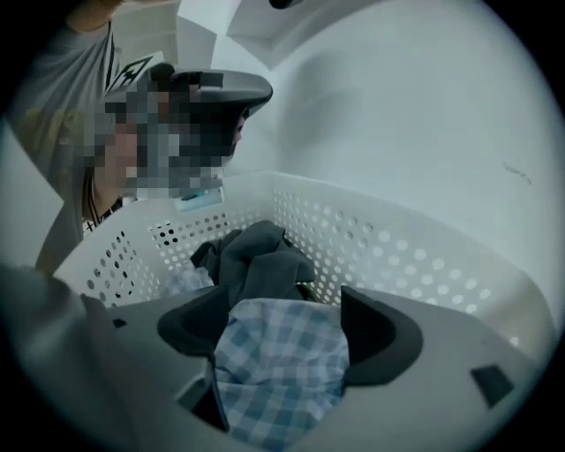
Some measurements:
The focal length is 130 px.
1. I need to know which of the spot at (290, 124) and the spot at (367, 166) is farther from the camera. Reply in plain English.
The more distant is the spot at (290, 124).
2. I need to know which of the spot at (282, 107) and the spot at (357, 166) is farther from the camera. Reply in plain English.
The more distant is the spot at (282, 107).
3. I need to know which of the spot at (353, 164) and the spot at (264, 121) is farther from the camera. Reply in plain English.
The more distant is the spot at (264, 121).
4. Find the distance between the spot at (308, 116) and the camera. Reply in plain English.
Somewhere near 33.9 centimetres.
